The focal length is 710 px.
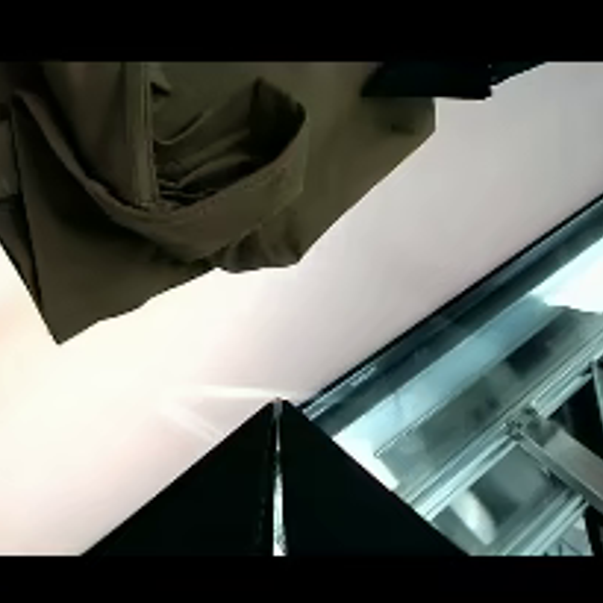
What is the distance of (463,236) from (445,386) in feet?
0.419

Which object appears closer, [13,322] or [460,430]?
[13,322]

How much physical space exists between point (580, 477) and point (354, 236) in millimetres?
262

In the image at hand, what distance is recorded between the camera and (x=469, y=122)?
569 millimetres

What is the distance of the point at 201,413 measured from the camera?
481 millimetres

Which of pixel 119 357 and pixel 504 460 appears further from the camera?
pixel 504 460

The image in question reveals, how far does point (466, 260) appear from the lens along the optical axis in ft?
1.951

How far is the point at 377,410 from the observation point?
566mm

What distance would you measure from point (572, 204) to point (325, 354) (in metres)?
0.294

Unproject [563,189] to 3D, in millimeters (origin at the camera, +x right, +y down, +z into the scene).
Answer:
(236, -101, 649)

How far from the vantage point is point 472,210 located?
0.587 metres

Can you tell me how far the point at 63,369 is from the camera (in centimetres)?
42.0

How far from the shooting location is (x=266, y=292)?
492 mm

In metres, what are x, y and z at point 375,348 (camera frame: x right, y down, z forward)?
(0.058, 0.037, 0.556)

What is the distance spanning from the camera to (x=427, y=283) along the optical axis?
575mm

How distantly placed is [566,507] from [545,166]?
34.0 centimetres

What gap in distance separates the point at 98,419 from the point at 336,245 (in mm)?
207

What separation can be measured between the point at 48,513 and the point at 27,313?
0.128 meters

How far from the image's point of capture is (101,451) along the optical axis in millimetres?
445

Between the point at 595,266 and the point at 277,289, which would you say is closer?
the point at 277,289

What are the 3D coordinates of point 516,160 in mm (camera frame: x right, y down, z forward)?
(181, -119, 607)
